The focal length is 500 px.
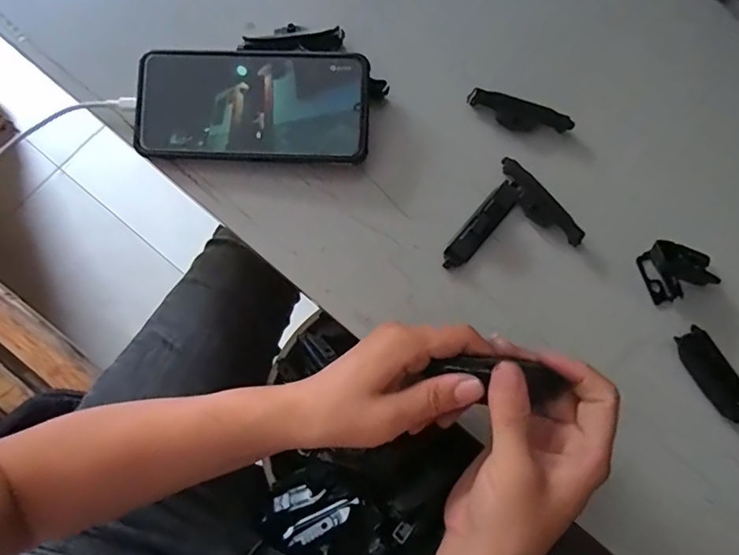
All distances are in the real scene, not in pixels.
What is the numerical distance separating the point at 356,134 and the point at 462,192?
0.091 metres

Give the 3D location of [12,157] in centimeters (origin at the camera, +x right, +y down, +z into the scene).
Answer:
(-72.6, -24.5, 102.0)

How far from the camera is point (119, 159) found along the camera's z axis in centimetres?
101.1

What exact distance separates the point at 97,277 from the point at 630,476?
1.021m

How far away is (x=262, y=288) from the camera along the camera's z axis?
1.780 feet

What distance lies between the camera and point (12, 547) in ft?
0.955

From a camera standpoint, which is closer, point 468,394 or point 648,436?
point 468,394

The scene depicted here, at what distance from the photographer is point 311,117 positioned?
36.9 cm

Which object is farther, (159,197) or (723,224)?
(159,197)

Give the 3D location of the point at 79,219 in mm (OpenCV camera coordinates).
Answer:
(-561, -112, 968)

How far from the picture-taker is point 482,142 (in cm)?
39.0

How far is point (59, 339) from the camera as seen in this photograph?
61.5cm

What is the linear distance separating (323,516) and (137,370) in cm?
22.5

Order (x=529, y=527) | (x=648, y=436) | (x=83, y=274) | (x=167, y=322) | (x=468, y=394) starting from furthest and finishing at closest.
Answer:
(x=83, y=274)
(x=167, y=322)
(x=648, y=436)
(x=468, y=394)
(x=529, y=527)

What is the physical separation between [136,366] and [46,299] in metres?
0.693

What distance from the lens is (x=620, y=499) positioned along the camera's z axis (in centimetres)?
35.3

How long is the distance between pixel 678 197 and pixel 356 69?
10.33 inches

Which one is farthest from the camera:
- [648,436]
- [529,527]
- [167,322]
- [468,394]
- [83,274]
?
[83,274]

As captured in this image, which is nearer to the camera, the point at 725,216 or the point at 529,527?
the point at 529,527

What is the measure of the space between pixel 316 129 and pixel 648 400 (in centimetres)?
31.0

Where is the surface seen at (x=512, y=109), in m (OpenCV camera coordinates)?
(0.109, -0.129, 0.383)

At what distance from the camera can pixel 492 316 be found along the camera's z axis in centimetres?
36.9

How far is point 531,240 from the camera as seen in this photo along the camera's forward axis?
14.68 inches
